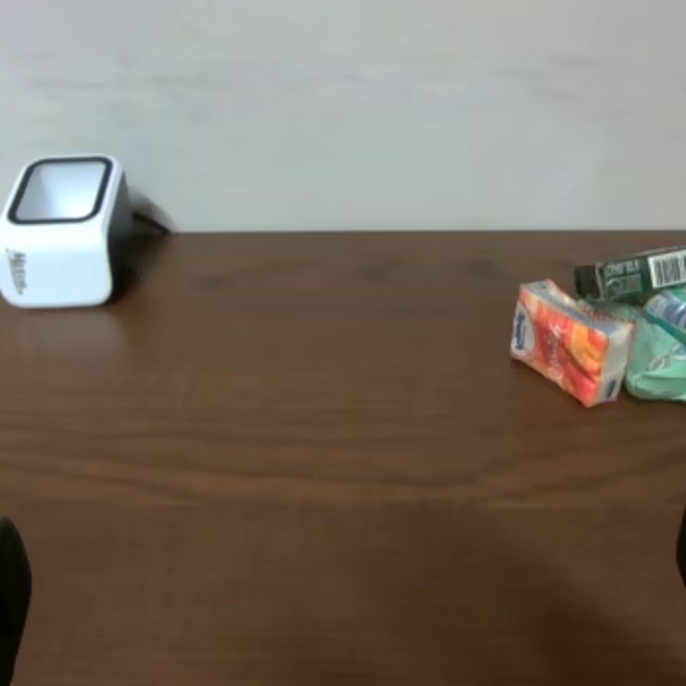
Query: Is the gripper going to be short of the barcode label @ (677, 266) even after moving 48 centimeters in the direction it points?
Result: nope
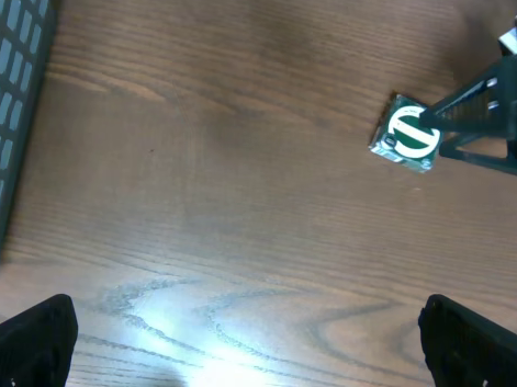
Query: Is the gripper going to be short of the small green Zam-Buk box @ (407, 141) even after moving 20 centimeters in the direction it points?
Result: yep
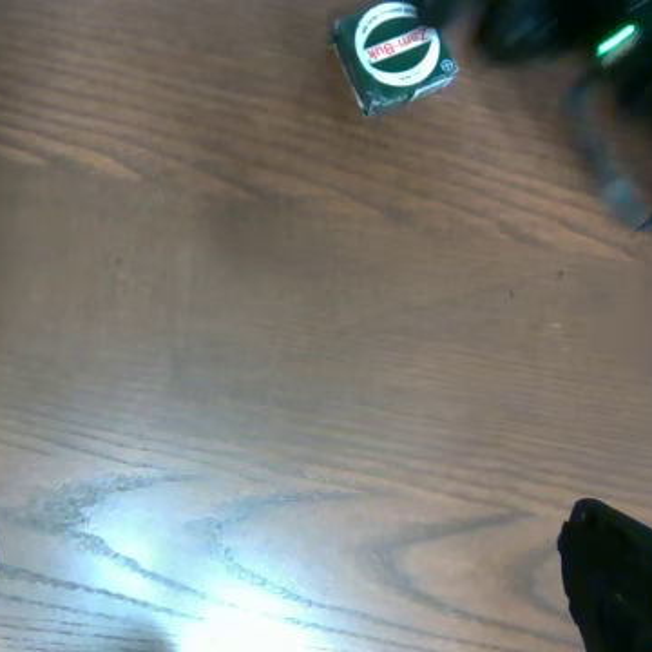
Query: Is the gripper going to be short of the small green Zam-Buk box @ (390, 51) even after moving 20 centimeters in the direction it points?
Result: yep
